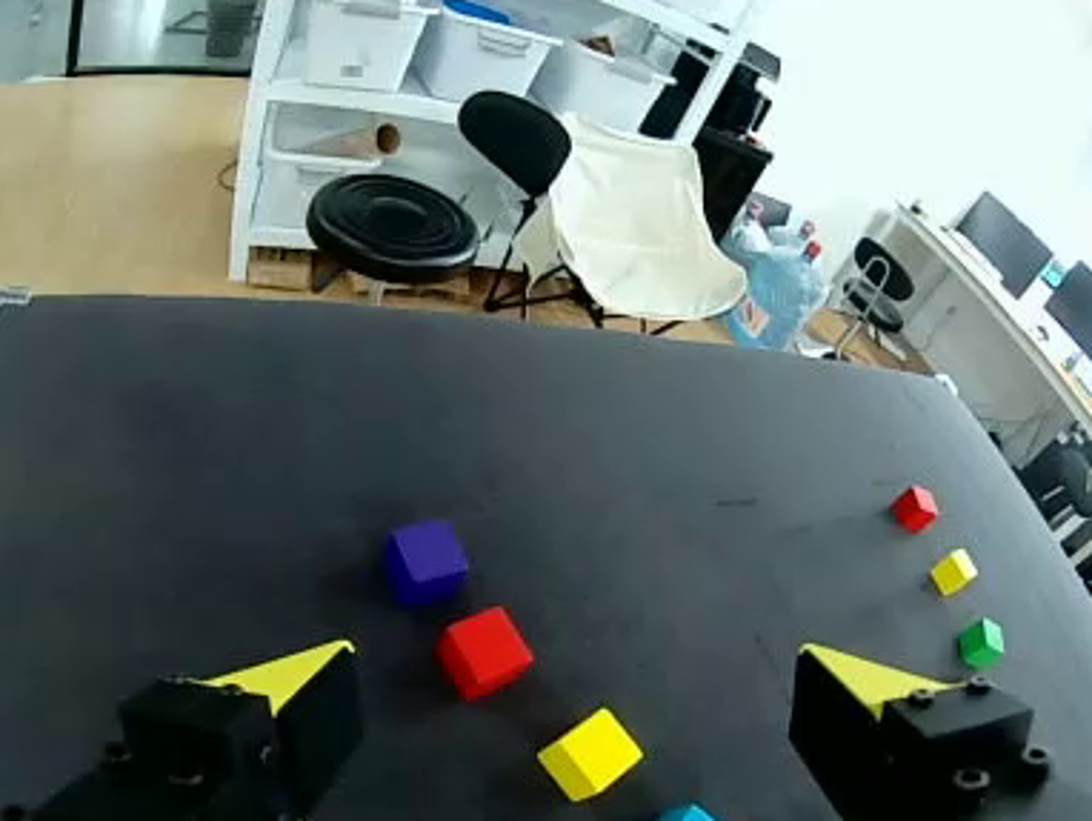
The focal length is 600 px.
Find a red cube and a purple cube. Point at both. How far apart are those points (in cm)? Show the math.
Red cube: at (484, 650), depth ≈ 25.3 cm
Purple cube: at (427, 564), depth ≈ 27.0 cm
Difference across the image ≈ 4.5 cm
Depth difference = 27.0 − 25.3 = 1.7 cm
Straight-line distance = √(difference across the image² + depth difference²) = √(4.5² + 1.7²) = 4.8 cm
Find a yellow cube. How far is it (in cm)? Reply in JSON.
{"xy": [593, 750], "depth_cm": 24.0}
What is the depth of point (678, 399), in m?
0.497
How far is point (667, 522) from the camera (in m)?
0.396
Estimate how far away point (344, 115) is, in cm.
136.7
